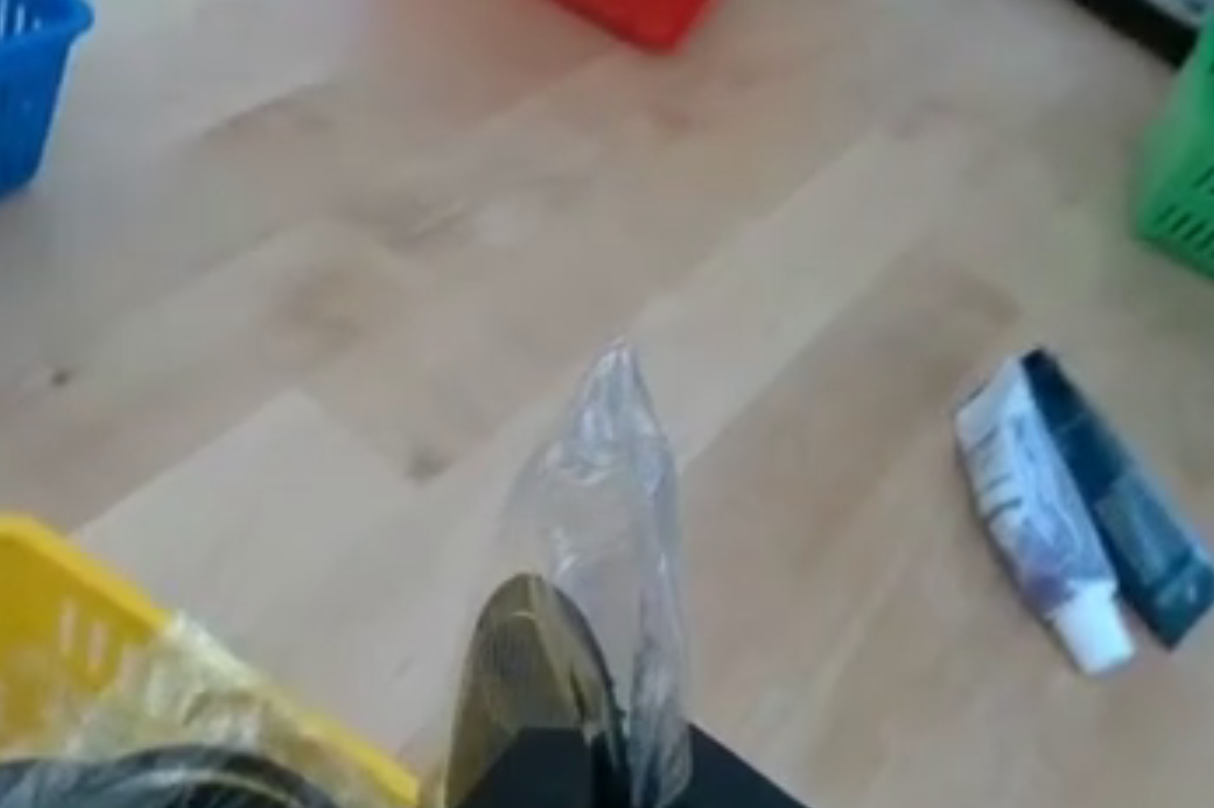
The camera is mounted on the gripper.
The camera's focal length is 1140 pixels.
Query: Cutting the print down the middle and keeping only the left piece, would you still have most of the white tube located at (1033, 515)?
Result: no
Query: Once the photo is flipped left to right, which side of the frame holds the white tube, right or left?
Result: left
